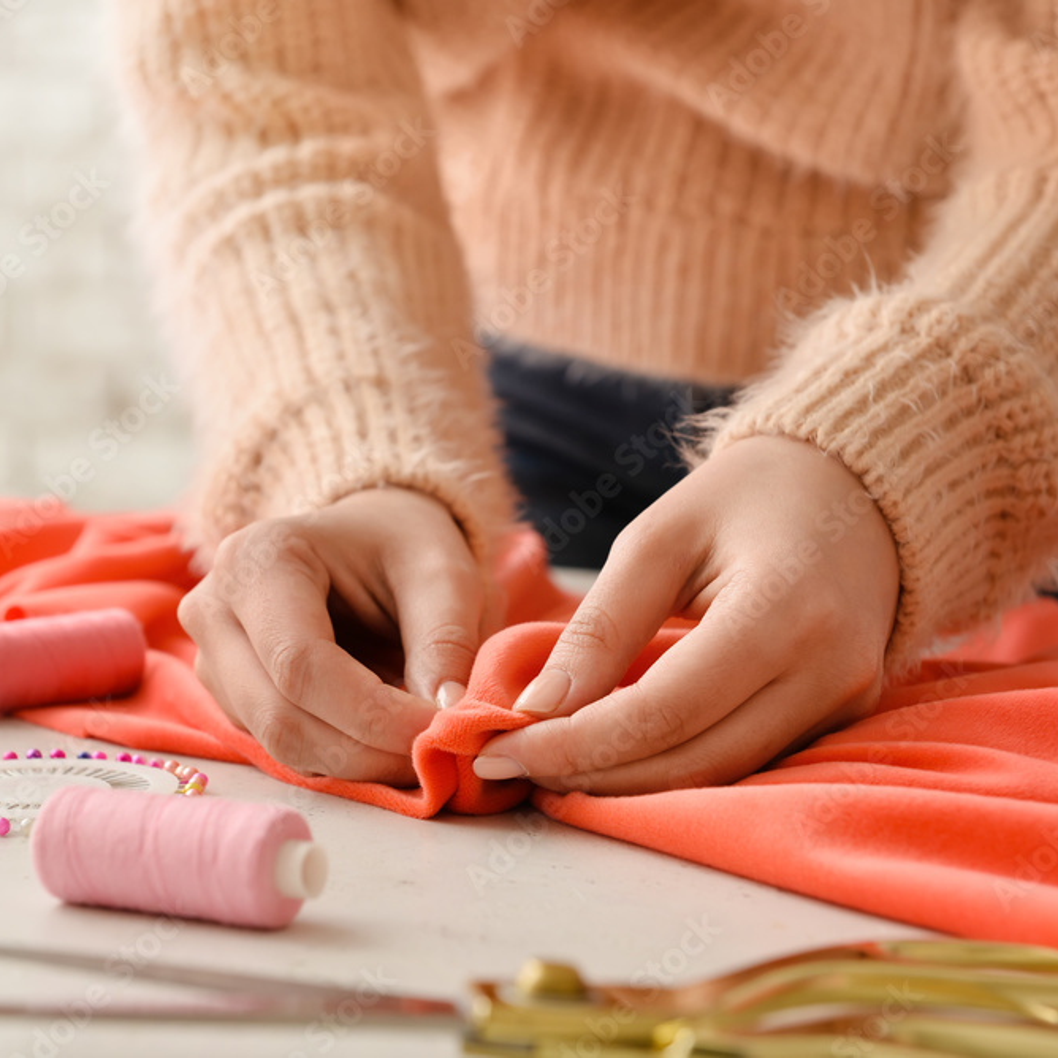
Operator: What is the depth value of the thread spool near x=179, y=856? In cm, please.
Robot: 44.4 cm
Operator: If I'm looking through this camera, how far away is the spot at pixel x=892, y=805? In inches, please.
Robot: 18.3 in
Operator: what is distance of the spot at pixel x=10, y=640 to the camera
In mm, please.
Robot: 597 mm
